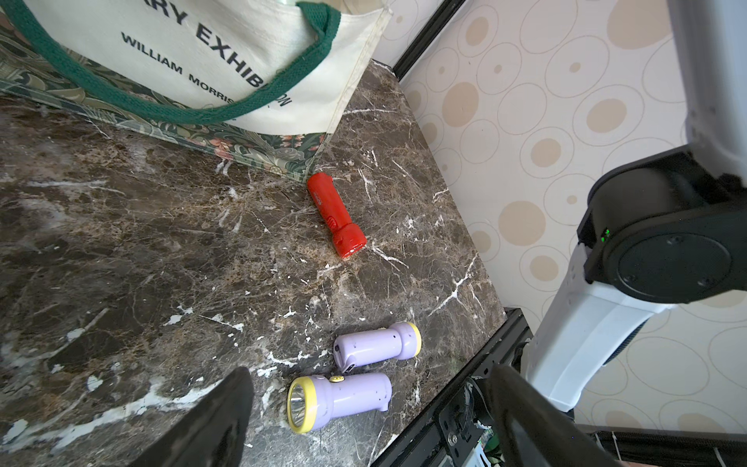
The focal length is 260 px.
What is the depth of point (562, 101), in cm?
55.6
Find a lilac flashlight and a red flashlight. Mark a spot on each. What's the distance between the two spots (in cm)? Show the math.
Lilac flashlight: pixel (364, 347), depth: about 31.6 cm
Red flashlight: pixel (348, 239), depth: about 36.3 cm
Difference across the image: about 12.4 cm
Depth difference = 36.3 - 31.6 = 4.7 cm
Distance = sqrt(difference across the image^2 + depth difference^2) = sqrt(12.4^2 + 4.7^2) = 13.3 cm
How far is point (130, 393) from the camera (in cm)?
21.2
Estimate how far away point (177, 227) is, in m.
0.277
